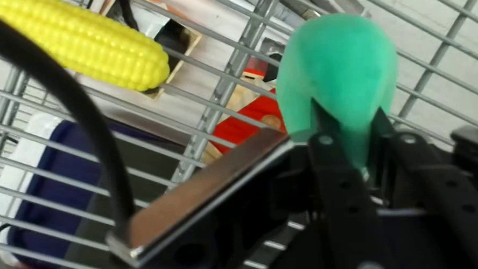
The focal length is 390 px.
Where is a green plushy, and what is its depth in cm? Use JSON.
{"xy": [337, 68], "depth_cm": 16.6}
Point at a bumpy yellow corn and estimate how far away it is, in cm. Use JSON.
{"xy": [96, 47], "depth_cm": 20.7}
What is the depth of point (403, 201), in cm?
11.3
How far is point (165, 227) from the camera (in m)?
0.086
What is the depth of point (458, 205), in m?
0.089
